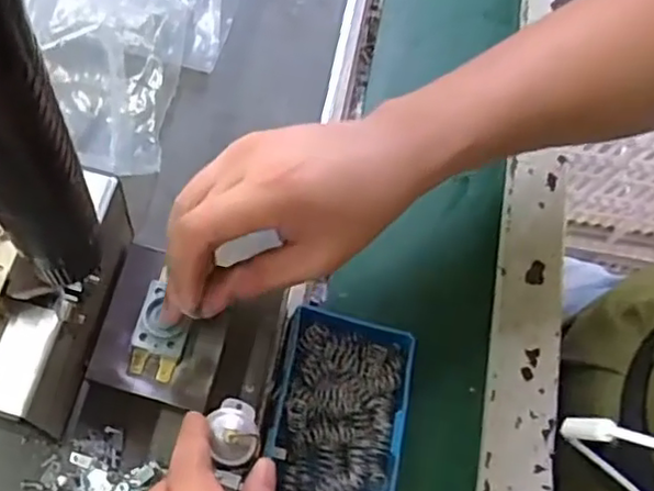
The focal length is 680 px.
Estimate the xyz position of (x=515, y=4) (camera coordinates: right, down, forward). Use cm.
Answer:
(13.6, -18.4, 56.2)

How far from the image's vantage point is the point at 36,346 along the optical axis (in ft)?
0.939

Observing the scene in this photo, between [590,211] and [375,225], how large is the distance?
663mm

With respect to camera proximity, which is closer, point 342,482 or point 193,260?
point 193,260

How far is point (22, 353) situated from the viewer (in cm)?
28.4

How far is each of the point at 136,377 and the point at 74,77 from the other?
0.211 metres

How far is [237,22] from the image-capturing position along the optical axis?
18.17 inches

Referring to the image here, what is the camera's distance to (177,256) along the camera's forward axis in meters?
0.293

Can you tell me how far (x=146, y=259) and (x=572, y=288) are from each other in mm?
359

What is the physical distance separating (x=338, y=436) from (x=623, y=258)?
728 millimetres

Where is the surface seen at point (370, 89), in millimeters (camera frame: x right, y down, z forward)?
(27, -115, 520)

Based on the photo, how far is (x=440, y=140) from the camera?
0.341 m

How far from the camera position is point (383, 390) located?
395 millimetres

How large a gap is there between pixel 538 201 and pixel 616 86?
4.64 inches

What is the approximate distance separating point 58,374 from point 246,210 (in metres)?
0.125

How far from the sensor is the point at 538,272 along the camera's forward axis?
46.7 cm

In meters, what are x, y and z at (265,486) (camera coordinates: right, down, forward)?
(-0.029, 0.105, 0.302)

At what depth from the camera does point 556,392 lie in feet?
1.438

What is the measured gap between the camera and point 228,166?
317 millimetres
